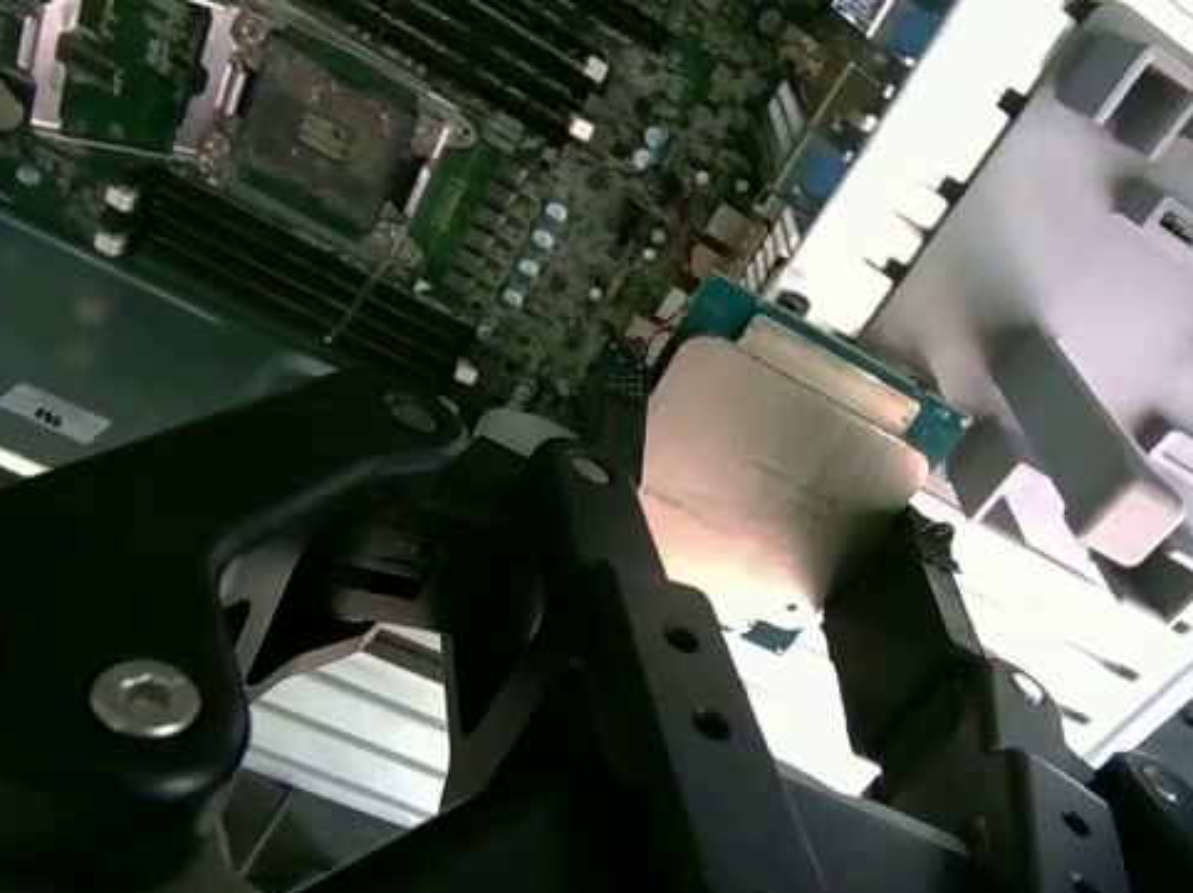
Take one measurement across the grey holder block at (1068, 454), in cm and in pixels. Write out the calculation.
Physical span ~ 3.1 cm
Edges: (1044, 474), (1112, 420)
Apparent span = sqrt((1112 - 1044)**2 + (474 - 420)**2) = 87 px
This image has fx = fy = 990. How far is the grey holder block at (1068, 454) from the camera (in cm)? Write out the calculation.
Distance = focal length * physical span / apparent span = 990 * 3.1 / 87 = 35.3 cm
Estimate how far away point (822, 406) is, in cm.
13.7
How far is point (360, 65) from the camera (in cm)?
36.6
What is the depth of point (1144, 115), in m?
0.364
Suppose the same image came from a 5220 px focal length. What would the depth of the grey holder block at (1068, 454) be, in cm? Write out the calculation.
Distance = focal length * physical span / apparent span = 5220 * 3.1 / 87 = 186.0 cm
